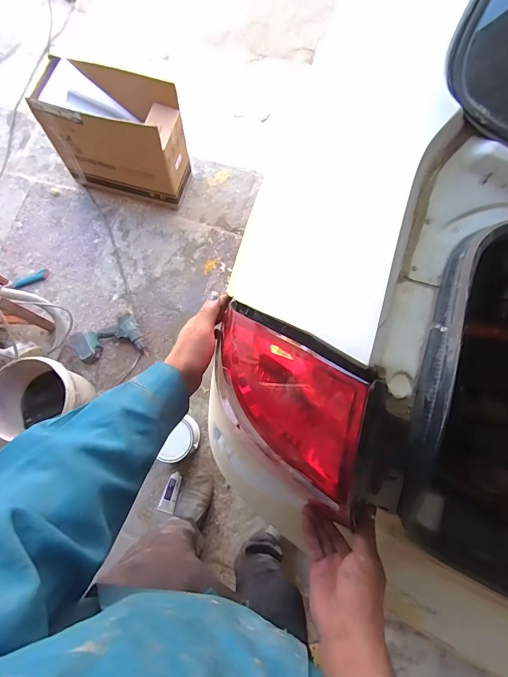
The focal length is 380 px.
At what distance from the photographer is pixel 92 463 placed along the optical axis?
0.363 metres

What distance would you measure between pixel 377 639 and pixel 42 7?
299.6 centimetres

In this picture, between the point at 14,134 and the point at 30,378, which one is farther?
the point at 14,134

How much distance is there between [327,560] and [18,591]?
37.0 cm

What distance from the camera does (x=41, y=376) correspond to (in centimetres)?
132.6

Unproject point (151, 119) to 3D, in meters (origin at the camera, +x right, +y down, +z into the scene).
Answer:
(-0.359, -0.768, 1.332)

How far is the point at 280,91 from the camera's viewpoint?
1.959 meters

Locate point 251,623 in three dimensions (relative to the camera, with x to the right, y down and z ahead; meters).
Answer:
(-0.002, 0.252, 0.335)

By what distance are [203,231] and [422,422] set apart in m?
1.374

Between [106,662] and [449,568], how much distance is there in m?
0.621

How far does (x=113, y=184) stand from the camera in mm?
1571

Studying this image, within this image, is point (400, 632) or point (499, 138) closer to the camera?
point (499, 138)

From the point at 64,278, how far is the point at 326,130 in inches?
52.65

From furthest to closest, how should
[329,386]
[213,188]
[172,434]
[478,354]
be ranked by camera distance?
[213,188] → [172,434] → [478,354] → [329,386]

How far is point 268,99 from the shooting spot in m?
1.939

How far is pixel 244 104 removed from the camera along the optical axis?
75.55 inches

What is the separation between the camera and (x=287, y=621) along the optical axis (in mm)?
666

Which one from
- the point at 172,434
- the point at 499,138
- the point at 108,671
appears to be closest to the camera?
the point at 108,671

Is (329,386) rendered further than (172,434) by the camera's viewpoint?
No

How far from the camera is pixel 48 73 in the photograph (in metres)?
1.263

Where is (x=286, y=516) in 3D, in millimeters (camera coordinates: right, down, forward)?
(50, 270, 577)

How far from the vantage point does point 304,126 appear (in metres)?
1.761

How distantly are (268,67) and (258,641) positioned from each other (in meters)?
2.483
